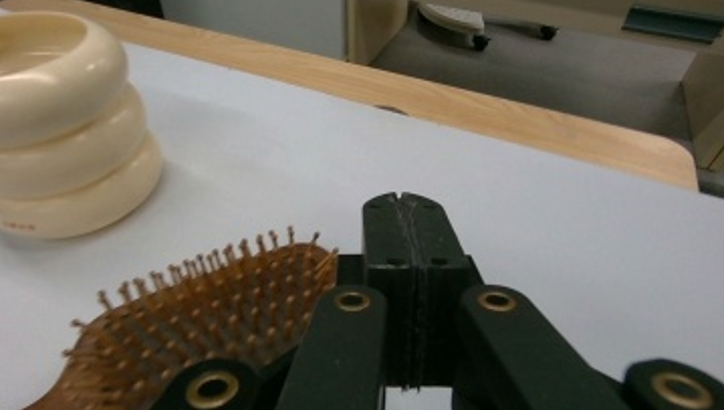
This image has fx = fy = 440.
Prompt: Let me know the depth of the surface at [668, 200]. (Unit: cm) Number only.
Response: 28.5

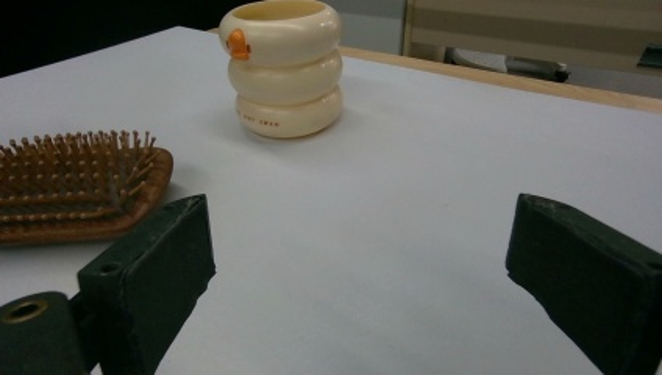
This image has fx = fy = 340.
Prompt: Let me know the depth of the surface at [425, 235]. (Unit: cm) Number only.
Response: 21.1

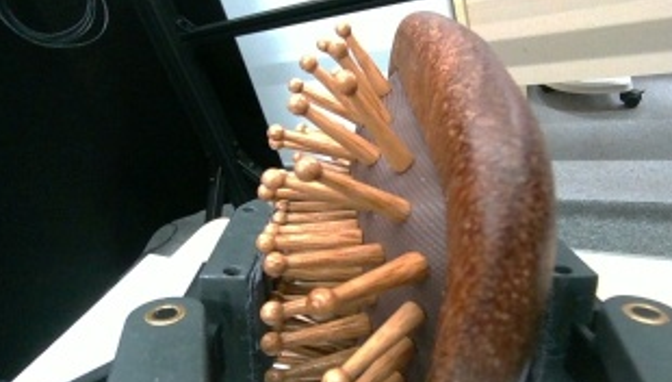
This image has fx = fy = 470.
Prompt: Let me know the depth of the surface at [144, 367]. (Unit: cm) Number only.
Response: 6.4

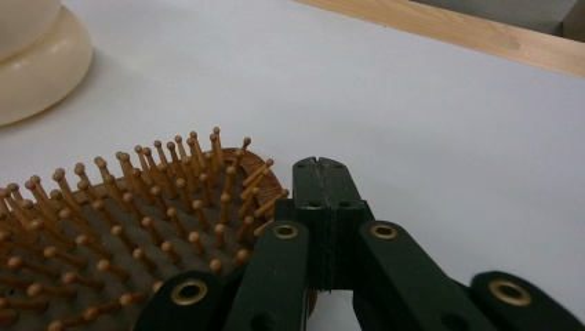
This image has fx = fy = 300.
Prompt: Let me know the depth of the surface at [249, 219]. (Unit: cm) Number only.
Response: 9.7

